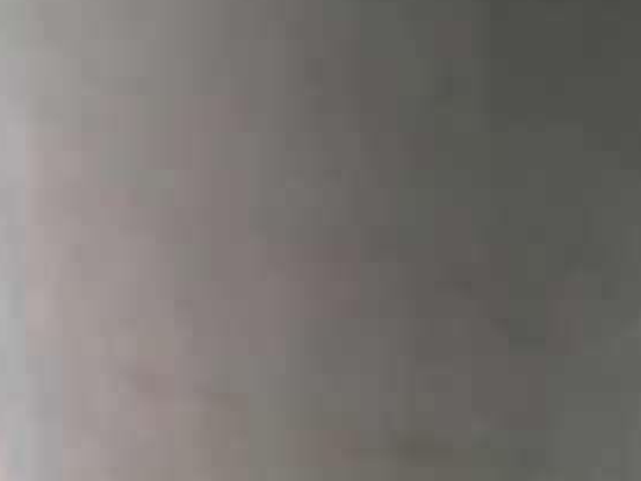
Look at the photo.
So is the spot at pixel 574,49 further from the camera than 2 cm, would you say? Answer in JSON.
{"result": true}
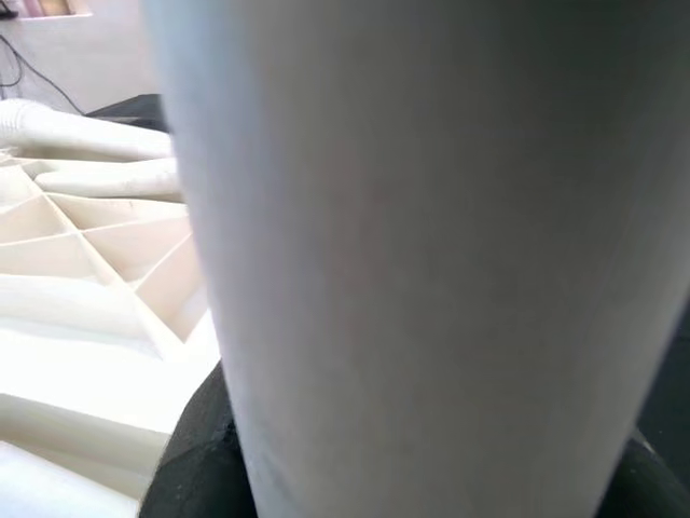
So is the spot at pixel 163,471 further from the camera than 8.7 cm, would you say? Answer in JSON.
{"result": false}
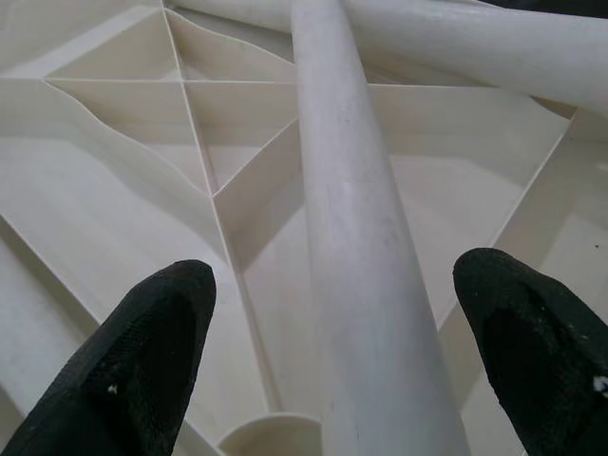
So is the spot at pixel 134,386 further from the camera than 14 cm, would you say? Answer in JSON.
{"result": false}
